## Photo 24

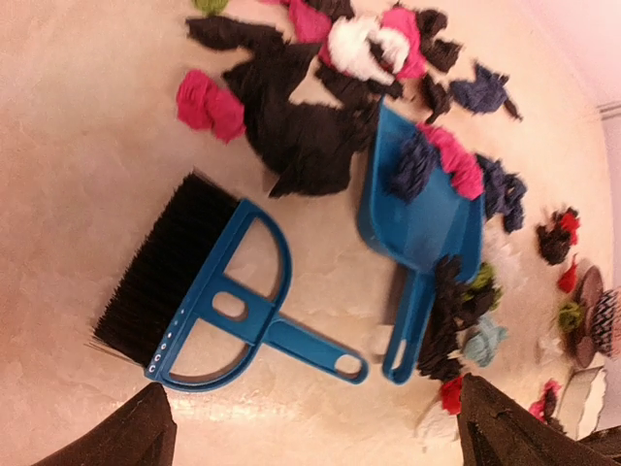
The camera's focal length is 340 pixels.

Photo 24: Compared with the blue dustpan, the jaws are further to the left in the image.
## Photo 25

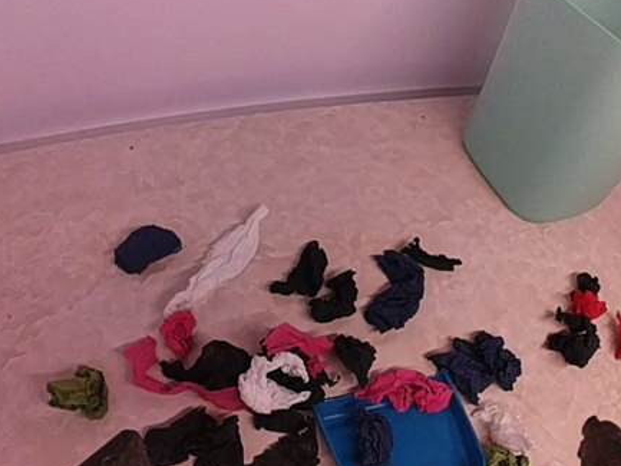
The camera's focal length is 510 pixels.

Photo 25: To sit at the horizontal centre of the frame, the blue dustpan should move left.
